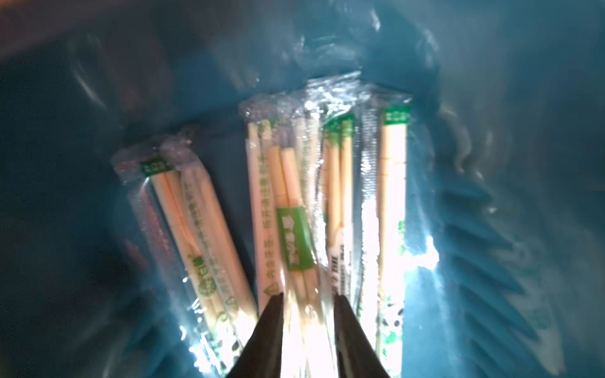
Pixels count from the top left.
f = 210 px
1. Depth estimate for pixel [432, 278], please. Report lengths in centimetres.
10.9 centimetres
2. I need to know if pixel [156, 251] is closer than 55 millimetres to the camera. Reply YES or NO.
NO
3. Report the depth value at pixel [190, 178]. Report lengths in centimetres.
9.5 centimetres
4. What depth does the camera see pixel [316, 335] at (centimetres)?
10.1 centimetres
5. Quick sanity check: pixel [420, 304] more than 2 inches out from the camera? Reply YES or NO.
YES
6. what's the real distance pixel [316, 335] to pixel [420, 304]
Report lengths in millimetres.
56 millimetres
